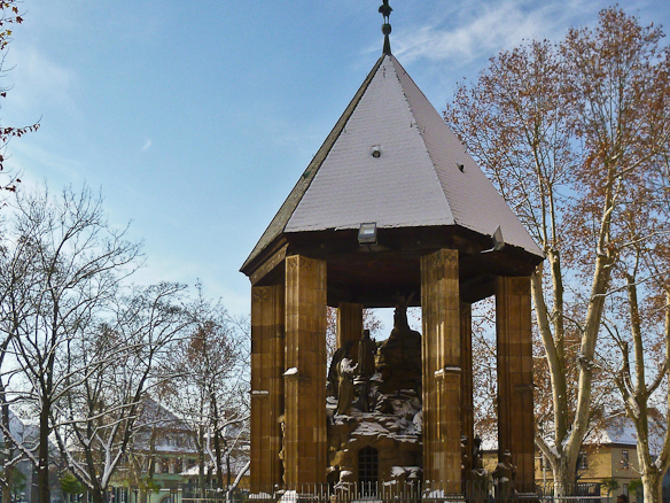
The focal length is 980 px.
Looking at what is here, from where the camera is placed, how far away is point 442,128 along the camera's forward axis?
2236 centimetres

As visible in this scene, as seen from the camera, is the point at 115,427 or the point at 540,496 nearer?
the point at 540,496

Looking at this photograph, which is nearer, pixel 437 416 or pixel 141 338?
pixel 437 416

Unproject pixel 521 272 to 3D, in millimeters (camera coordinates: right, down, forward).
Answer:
(4035, 459, 21081)

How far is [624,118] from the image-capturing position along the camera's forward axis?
92.7 ft

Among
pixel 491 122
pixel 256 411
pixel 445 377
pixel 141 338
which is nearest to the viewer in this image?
pixel 445 377

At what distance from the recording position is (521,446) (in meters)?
20.5

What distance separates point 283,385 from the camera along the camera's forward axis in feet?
68.7

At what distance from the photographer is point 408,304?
2322 cm

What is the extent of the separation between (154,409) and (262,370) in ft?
89.7

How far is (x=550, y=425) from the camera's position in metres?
36.6

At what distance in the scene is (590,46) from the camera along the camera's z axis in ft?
92.7

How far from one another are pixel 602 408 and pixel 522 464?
17.7 metres

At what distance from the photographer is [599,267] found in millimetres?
28656

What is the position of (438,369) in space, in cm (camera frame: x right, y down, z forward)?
(196, 222, 1840)

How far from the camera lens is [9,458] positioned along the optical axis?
41.1 m

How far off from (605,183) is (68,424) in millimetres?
17900

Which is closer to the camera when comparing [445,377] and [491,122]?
[445,377]

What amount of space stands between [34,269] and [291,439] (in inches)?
617

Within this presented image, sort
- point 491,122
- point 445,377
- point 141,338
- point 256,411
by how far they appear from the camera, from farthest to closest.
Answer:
point 141,338
point 491,122
point 256,411
point 445,377

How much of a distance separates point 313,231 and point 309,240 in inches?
9.9

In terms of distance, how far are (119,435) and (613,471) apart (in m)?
49.5

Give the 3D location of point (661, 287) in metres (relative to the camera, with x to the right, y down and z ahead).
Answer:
(10.29, 1.14, 30.53)
